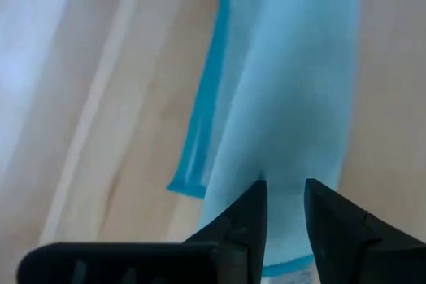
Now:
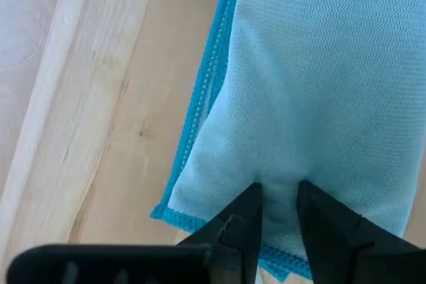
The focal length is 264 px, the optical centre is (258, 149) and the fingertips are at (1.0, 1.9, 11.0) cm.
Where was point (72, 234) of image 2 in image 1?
[110, 194]
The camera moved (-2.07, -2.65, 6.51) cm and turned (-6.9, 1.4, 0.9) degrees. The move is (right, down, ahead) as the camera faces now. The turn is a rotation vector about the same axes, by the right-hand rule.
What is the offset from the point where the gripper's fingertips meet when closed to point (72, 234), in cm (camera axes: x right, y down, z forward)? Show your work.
Same point in image 1: (110, 194)
Lens distortion: small
Corrected for the turn = (110, 194) rotated by (6.9, -1.4, -0.9) degrees = (104, 165)
Disparity in y = 165 − 234 = -69 px
Pixels from centre = 165 − 149 = 16 px
Depth = (focal length × move down − pixels from centre × move ahead) ÷ disparity = (264 × (-2.65) − 16 × 6.51) ÷ (-69) = (-699.6 − 104.16) ÷ (-69) = -803.76 ÷ (-69) = 11.6 cm
Right of the camera ≈ -8.3 cm
Down from the camera ≈ 3.8 cm
Offset = (right, down, depth) − fingertips = (-8.3, 3.8, 11.6) − (1.0, 1.9, 11.0) = (-9.3, 1.9, 0.6) cm
Between the fingers? no
